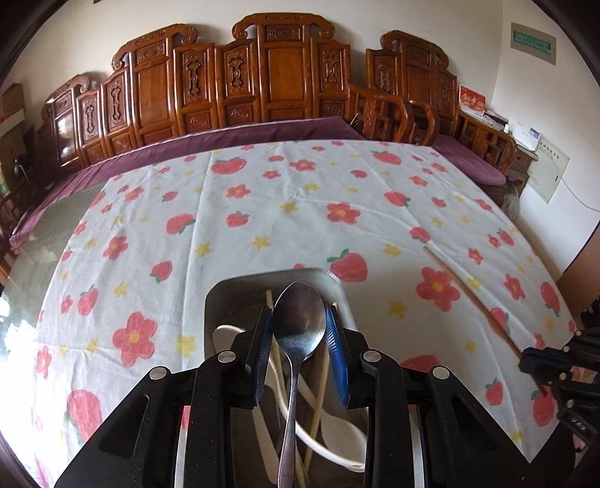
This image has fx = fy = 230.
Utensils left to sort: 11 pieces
Question: I'm trying to tell which is farther from the camera, the point at (281, 112) or the grey metal box located at (240, 285).
Answer: the point at (281, 112)

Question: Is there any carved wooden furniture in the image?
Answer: Yes, there is.

Question: If you measured straight from the metal spoon located at (299, 327) to the chopstick located at (470, 295) with a ruler, what would you get? Round it.
Answer: about 11 inches

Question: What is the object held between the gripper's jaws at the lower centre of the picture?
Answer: A metal spoon.

Question: At what distance from the camera does the metal spoon located at (299, 327) appear? Round it.
Answer: about 5 inches

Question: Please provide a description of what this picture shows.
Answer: A black gripper holds a metal spoon above a grey container of utensils on a table covered with a strawberry and flower patterned cloth, with carved wooden seating in the background.

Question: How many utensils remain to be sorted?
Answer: 11 pieces.

